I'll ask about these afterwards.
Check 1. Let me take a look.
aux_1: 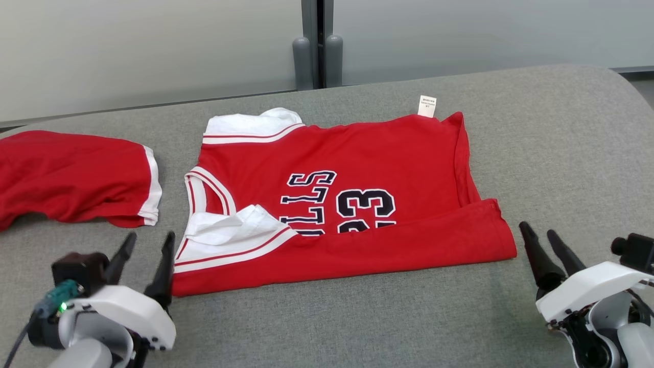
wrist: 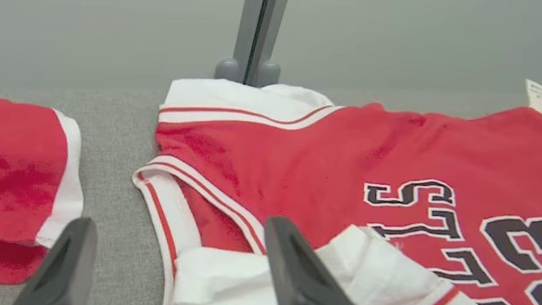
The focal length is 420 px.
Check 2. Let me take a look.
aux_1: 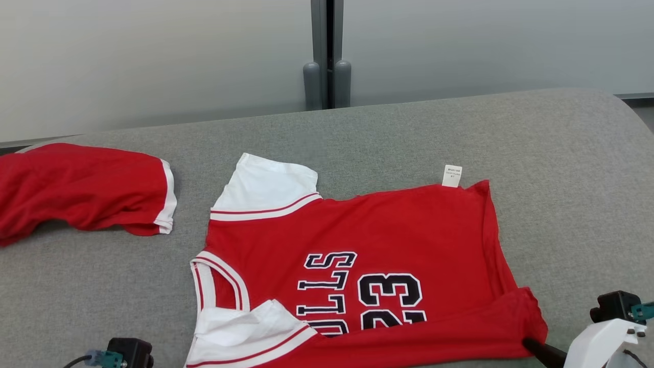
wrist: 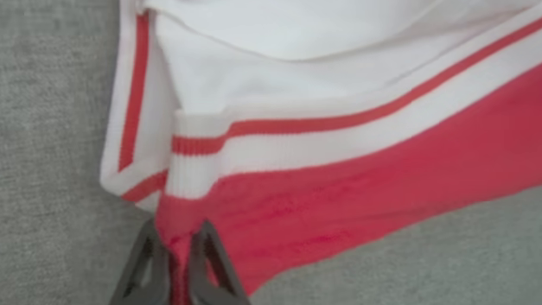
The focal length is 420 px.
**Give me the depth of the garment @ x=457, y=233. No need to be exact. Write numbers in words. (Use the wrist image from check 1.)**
Twenty-eight centimetres

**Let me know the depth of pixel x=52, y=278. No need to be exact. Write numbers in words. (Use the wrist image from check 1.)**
Eight centimetres

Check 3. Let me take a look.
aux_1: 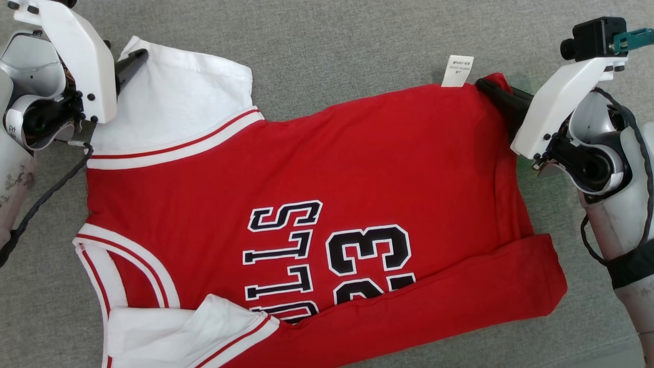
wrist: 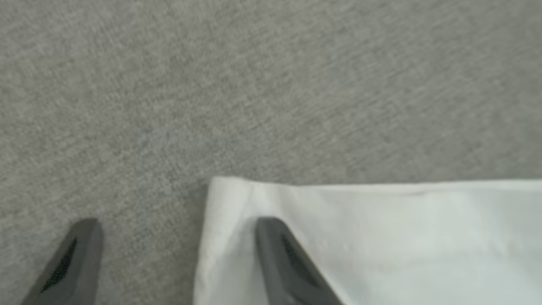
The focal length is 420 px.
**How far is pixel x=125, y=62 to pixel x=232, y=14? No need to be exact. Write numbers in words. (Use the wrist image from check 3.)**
Three centimetres

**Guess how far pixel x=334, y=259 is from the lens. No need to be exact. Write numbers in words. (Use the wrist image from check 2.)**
Fifteen centimetres

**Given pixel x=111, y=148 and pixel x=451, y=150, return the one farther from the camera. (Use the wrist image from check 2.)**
Pixel x=451, y=150

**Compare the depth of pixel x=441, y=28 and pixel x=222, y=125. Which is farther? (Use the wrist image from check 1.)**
Pixel x=441, y=28

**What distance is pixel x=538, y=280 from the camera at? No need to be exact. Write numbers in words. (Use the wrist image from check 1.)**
Twenty-six centimetres

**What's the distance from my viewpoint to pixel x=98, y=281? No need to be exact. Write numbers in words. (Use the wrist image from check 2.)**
Eleven centimetres

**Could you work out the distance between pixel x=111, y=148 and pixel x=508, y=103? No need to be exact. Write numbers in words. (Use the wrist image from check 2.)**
Fourteen centimetres

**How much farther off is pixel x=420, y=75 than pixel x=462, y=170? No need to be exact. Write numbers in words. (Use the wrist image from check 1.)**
Fifty-two centimetres

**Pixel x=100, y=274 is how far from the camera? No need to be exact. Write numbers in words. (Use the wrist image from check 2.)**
Eleven centimetres

